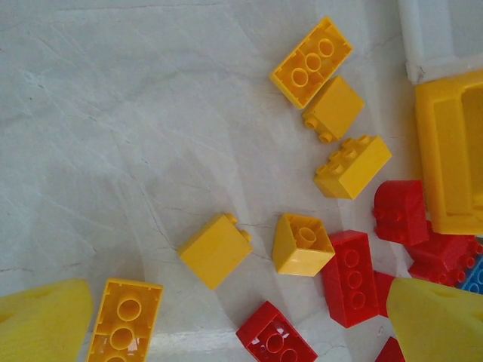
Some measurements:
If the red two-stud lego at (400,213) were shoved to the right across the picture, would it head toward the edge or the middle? the edge
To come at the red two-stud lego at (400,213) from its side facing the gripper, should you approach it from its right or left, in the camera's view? left
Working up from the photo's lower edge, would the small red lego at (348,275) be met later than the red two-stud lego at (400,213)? no
